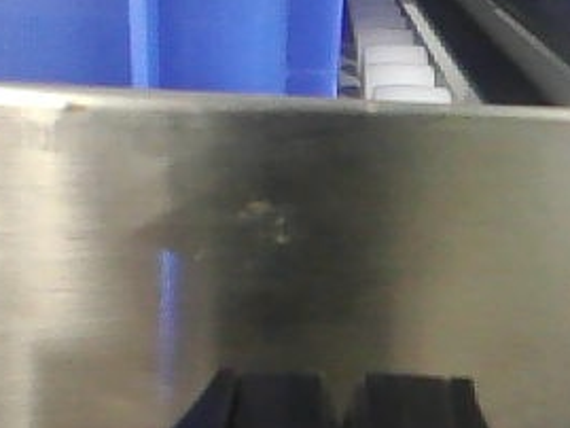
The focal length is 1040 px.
(1) What's the z-distance of the spot at pixel [297, 234] from the camera?
a. 83 millimetres
b. 180 millimetres
Solution: b
(2) Distance of the spot at pixel [520, 342] from the lens?
a. 189 millimetres
b. 96 millimetres
Solution: a
(3) Tell me how far into the scene the spot at pixel [316, 236] sits, measured from the camera.
a. 175 millimetres
b. 337 millimetres
Solution: a
